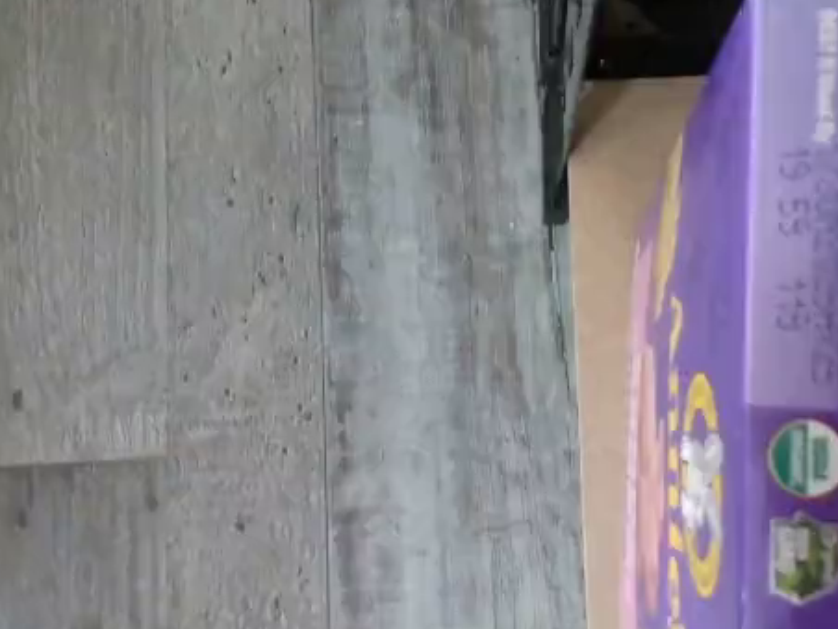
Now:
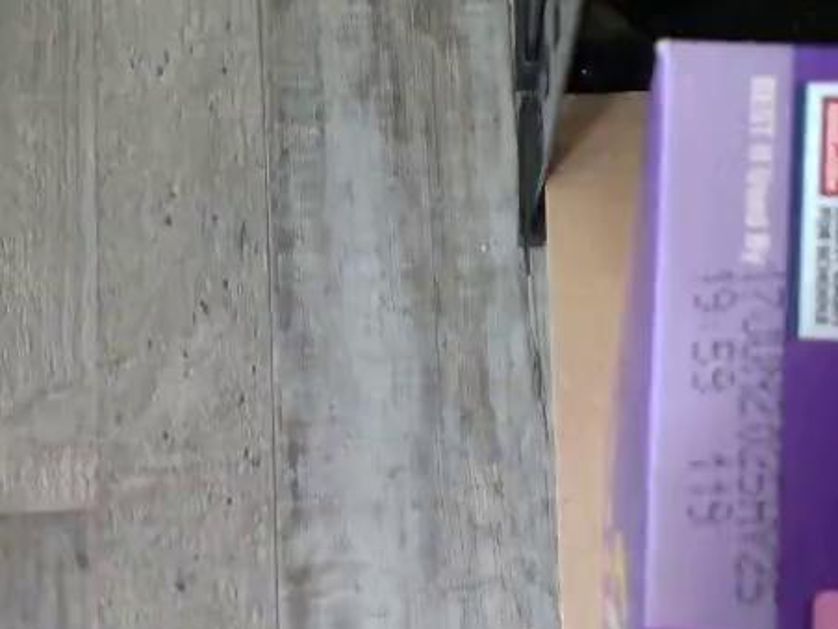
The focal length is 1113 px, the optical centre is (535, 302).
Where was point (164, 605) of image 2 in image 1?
[225, 543]
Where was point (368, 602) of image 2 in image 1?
[408, 541]
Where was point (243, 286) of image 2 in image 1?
[297, 260]
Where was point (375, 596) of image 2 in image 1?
[414, 537]
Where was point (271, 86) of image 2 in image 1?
[322, 83]
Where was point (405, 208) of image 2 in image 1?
[440, 191]
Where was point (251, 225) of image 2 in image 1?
[303, 206]
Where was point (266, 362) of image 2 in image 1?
[316, 328]
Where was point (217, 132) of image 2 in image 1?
[274, 124]
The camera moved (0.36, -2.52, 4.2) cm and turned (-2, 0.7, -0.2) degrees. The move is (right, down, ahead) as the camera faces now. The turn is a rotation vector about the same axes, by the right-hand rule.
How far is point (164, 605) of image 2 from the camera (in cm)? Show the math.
Match in image 1: (225, 543)
Lens distortion: small
Without the rotation = (225, 543) rotated by (2, -0.7, 0.2) degrees = (212, 502)
Parallax in y = 502 - 605 = -103 px
Pixels from centre = 502 - 302 = 200 px
Depth = (focal length * move down - pixels from centre * move ahead) / parallax = (1113 * (-2.52) - 200 * 4.2) / (-103) = (-2804.76 - 840) / (-103) = -3644.76 / (-103) = 35.4 cm
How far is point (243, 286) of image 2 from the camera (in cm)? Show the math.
Match in image 1: (297, 260)
Lens distortion: small
Without the rotation = (297, 260) rotated by (2, -0.7, 0.2) degrees = (282, 220)
Parallax in y = 220 - 286 = -66 px
Pixels from centre = 220 - 302 = -82 px
Depth = (focal length * move down - pixels from centre * move ahead) / parallax = (1113 * (-2.52) - (-82) * 4.2) / (-66) = (-2804.76 - (-344.4)) / (-66) = -2460.36 / (-66) = 37.3 cm
